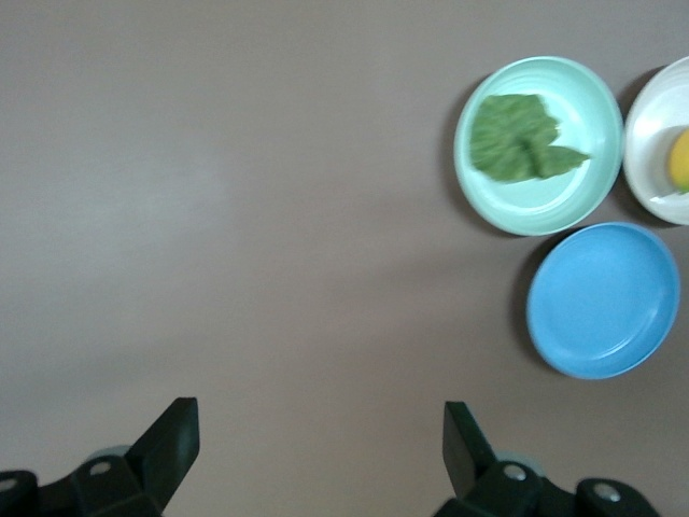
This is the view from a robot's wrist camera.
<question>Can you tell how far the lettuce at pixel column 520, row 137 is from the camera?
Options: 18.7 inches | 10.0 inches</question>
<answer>18.7 inches</answer>
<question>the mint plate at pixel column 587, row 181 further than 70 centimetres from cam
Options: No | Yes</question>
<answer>No</answer>
